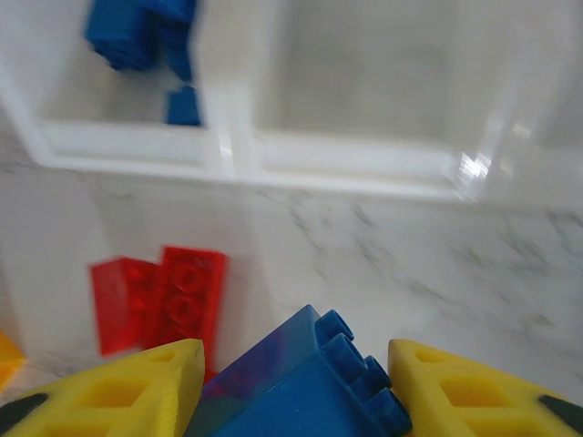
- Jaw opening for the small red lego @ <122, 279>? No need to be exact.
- Maybe 27mm.
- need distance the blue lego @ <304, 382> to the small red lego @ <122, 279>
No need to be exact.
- 144mm
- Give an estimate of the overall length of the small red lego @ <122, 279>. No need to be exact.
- I'd say 46mm.
